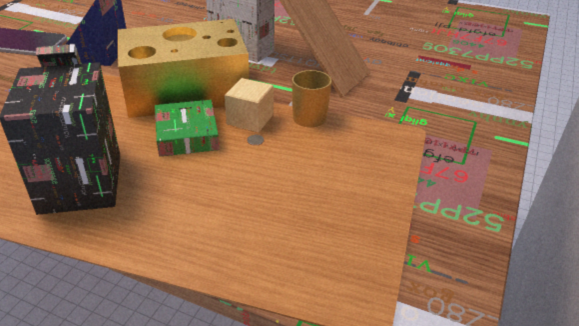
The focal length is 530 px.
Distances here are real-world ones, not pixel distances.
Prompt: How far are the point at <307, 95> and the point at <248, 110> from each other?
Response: 8 centimeters

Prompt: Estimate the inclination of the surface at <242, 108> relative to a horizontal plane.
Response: 90 degrees

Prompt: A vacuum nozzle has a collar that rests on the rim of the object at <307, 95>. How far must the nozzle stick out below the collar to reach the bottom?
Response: 6 centimeters

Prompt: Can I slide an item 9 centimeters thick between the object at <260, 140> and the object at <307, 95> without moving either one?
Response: No

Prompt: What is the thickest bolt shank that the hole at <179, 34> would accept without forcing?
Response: 5 centimeters

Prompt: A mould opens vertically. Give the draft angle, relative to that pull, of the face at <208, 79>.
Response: 0 degrees

